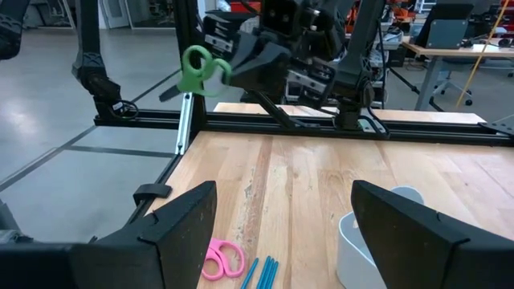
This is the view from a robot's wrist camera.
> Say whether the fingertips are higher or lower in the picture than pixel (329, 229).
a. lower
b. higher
b.
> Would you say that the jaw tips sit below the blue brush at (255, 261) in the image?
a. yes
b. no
b.
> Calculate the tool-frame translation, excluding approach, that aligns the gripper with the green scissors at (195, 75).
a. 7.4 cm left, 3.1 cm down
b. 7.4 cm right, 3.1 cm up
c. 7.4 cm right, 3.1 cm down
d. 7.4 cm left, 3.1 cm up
d.
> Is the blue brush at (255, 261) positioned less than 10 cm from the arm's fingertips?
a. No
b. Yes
a.
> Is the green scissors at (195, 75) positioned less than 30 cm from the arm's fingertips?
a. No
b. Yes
b.
